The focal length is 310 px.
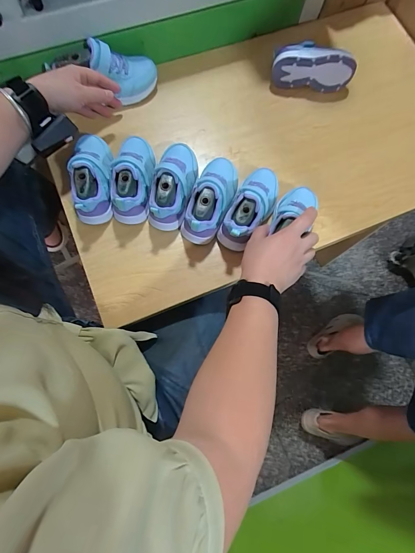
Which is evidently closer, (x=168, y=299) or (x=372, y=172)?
(x=168, y=299)

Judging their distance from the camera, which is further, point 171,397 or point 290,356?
point 290,356

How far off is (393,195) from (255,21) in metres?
0.458

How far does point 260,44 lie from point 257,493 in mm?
1288

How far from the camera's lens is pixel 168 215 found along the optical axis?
475 mm

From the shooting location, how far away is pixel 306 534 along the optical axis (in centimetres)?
81.6

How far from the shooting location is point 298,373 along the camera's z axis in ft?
4.037

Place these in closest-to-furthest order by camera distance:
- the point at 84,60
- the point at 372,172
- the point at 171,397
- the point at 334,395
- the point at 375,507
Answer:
the point at 171,397
the point at 84,60
the point at 372,172
the point at 375,507
the point at 334,395

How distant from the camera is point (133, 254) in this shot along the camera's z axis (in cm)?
50.9

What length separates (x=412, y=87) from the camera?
62.0 centimetres

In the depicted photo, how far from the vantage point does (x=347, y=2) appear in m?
0.656

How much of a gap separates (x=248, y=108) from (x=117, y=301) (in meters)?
0.453

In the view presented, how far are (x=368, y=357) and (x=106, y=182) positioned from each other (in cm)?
121.6

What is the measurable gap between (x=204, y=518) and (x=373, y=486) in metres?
0.911

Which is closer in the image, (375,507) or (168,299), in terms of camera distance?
(168,299)

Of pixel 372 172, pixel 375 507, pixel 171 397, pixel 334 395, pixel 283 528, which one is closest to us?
pixel 171 397

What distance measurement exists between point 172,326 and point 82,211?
0.765 feet

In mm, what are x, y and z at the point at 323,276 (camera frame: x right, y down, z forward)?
(499, 1, 1321)

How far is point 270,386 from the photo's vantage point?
1.012 ft

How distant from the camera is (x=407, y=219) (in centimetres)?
139.7

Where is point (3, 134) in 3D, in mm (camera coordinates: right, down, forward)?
(-283, -197, 425)

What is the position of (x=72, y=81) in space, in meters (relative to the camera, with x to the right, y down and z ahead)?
(-0.207, -0.300, 0.470)

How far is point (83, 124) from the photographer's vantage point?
57.4 centimetres
